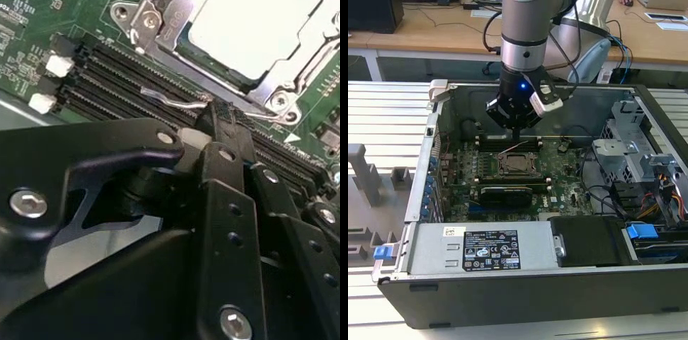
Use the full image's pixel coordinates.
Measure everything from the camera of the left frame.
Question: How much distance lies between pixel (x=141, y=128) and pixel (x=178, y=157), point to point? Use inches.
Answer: 0.5

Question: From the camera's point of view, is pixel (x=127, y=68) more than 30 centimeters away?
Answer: nope

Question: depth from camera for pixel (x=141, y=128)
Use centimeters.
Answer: 10.9

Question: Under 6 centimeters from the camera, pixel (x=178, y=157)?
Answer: nope

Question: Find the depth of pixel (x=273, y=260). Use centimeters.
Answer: 9.4

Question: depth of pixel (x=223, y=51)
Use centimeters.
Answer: 17.3

